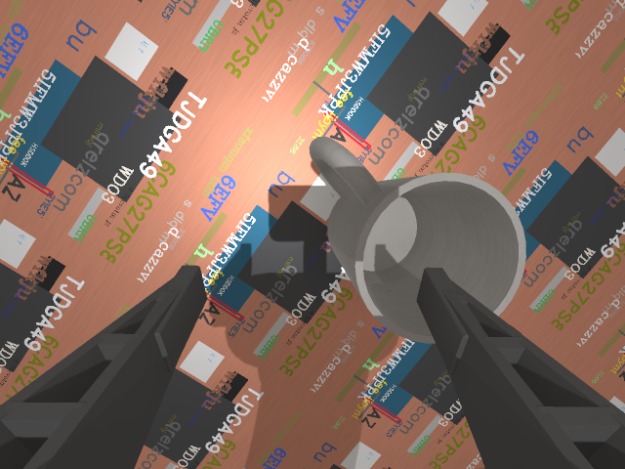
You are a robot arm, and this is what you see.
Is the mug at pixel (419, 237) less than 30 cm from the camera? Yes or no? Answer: yes
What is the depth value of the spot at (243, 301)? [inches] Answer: The spot at (243, 301) sits 8.3 in from the camera.
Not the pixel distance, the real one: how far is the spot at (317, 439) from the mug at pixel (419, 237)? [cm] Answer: The mug at pixel (419, 237) lies at a distance from the spot at (317, 439) of about 18.0 cm.
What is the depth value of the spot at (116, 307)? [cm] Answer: The distance from the camera to the spot at (116, 307) is 20.6 cm.
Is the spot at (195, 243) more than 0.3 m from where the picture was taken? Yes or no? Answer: no
